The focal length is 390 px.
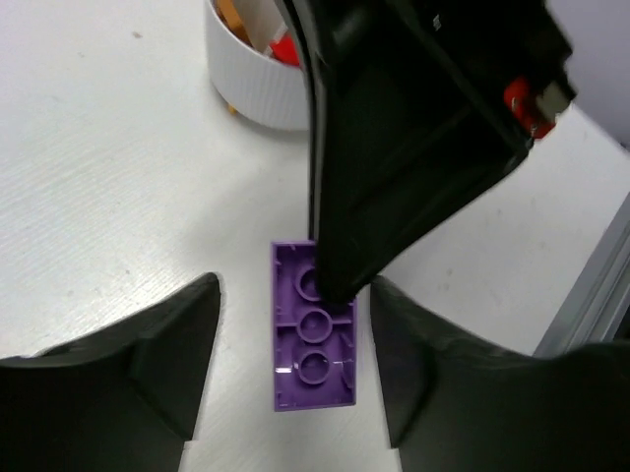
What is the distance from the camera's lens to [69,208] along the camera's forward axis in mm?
298

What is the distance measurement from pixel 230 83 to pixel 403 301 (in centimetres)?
27.0

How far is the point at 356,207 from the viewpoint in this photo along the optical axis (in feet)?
0.419

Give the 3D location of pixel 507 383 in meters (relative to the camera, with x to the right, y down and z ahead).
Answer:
(0.025, 0.018, 0.048)

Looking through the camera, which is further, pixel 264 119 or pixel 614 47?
pixel 614 47

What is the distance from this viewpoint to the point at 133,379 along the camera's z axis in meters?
0.079

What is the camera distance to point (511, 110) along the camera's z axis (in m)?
0.110

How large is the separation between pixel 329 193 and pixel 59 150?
28.7 centimetres

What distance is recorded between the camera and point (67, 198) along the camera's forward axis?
30.0 cm

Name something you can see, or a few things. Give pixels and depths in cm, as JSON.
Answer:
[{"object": "bench", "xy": [108, 197], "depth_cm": 30.9}, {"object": "purple brick", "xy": [313, 339], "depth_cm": 14.3}, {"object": "bowl", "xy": [258, 88], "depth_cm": 30.5}]

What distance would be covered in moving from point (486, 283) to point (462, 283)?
2.7 cm

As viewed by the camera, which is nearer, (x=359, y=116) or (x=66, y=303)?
(x=359, y=116)

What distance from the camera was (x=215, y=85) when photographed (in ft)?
1.125

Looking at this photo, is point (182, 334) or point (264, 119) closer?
point (182, 334)

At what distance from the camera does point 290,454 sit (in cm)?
27.5

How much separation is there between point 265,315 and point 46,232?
176 mm

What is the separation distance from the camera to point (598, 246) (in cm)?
42.5

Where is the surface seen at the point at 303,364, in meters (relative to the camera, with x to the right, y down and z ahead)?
(-0.001, 0.047, 0.144)
